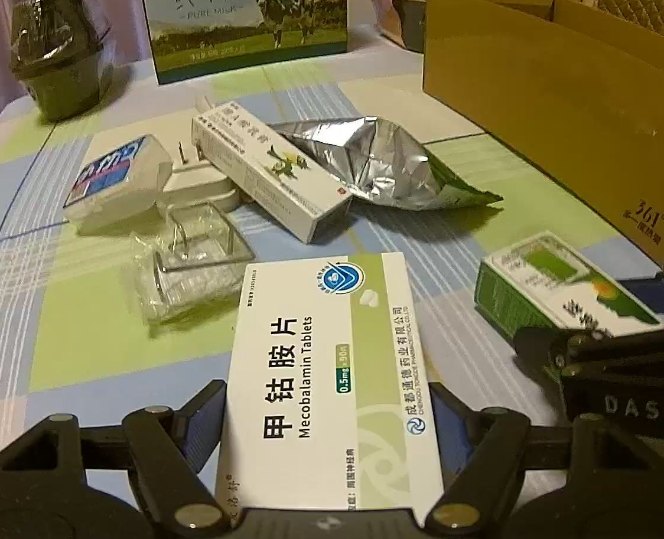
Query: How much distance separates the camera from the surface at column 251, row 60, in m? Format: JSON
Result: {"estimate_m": 0.548}
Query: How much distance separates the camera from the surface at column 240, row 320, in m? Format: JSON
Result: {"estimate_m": 0.165}
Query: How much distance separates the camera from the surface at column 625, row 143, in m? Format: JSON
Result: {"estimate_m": 0.253}
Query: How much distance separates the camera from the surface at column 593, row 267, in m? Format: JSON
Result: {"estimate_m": 0.205}
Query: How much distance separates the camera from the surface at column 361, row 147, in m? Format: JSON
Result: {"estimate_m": 0.301}
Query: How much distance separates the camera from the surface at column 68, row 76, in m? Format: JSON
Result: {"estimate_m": 0.430}
